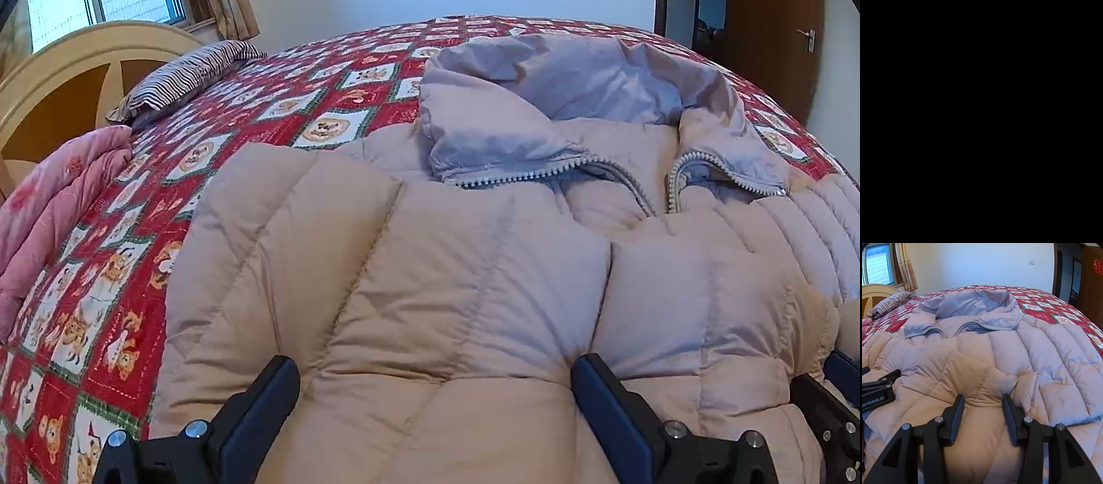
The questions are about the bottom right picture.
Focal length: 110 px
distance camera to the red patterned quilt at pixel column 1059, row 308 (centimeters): 41.1
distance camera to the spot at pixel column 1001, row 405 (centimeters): 10.6
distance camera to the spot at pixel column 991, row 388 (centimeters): 11.0
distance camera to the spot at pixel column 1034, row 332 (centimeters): 15.7
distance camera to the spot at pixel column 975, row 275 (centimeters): 150.2
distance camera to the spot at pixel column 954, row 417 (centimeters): 7.6
